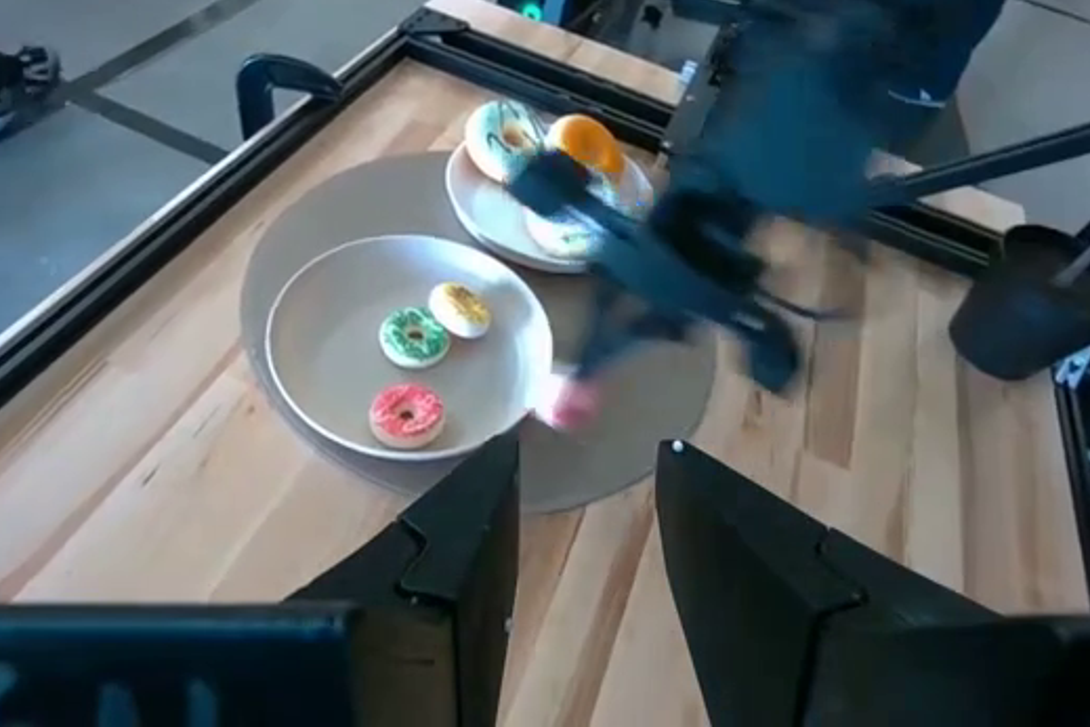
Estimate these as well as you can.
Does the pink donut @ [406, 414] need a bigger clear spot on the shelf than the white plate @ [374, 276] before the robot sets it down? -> No.
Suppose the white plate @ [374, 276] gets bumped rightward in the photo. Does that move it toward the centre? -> Yes.
